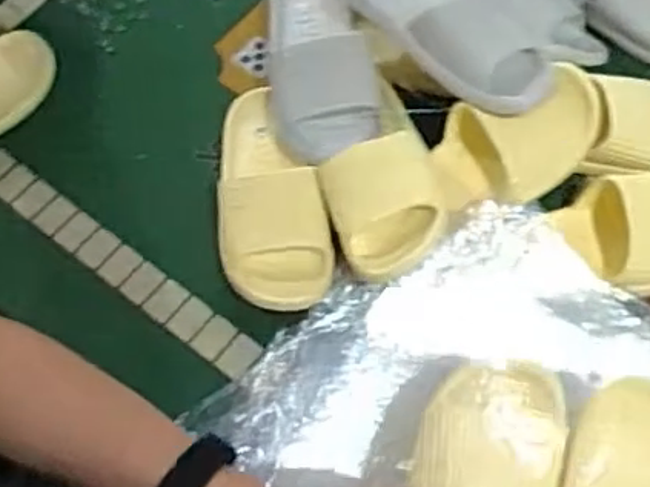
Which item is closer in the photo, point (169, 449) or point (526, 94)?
point (169, 449)

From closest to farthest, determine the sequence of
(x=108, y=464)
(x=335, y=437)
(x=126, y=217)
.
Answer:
(x=108, y=464)
(x=335, y=437)
(x=126, y=217)

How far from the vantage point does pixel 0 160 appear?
2.891ft

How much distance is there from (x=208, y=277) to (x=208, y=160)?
123 millimetres

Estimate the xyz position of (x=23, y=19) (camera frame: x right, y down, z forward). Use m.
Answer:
(-0.327, -0.244, 0.953)

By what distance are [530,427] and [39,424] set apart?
0.32 metres

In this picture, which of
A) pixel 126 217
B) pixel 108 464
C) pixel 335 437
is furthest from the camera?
pixel 126 217

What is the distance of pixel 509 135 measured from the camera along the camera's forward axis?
0.78 meters

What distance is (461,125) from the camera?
2.616 ft

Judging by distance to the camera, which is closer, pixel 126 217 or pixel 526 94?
pixel 526 94

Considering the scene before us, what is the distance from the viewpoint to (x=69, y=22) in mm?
946

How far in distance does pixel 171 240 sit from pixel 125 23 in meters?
0.26

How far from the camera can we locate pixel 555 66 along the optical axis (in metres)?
0.80

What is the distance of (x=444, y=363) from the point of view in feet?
2.41

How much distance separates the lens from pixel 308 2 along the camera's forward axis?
0.92 meters

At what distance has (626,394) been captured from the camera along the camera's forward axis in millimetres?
621

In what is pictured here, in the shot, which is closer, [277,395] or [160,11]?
[277,395]

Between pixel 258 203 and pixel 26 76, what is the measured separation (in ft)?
1.03

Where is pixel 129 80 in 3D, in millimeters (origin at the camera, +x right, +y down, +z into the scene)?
(-205, -171, 919)

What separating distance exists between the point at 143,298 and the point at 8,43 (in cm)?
33.4

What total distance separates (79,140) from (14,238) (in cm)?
11.9

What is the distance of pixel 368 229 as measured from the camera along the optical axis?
0.76 m

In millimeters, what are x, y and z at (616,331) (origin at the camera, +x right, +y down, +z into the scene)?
(253, 76, 750)
